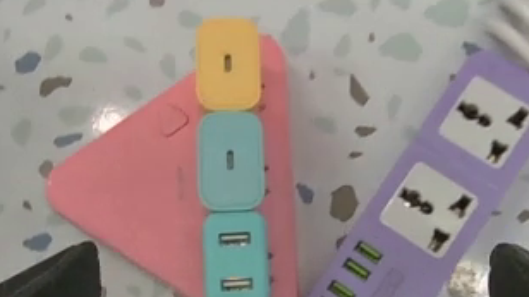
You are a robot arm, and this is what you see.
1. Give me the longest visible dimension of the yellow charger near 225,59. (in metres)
0.041 metres.
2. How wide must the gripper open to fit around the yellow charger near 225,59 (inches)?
1.1 inches.
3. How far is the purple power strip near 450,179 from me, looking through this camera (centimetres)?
31.0 centimetres.
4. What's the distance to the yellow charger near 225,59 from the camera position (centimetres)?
29.1 centimetres.
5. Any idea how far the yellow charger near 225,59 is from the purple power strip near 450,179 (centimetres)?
11.5 centimetres.
